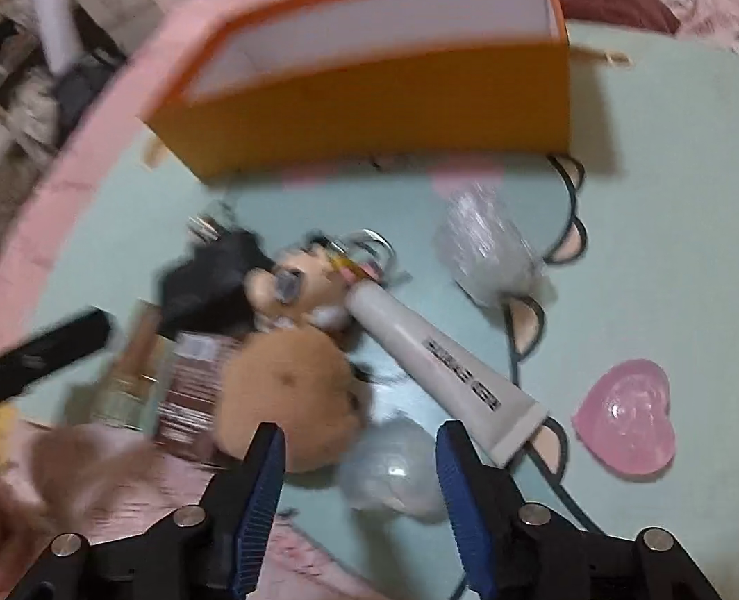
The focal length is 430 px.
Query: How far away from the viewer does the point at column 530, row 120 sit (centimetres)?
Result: That's 18.2 centimetres.
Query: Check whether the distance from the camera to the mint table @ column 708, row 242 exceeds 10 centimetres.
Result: yep
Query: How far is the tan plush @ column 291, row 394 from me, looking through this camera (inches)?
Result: 5.9 inches.
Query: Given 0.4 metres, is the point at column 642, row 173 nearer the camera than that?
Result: yep
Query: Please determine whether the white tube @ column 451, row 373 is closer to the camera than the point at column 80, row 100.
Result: yep
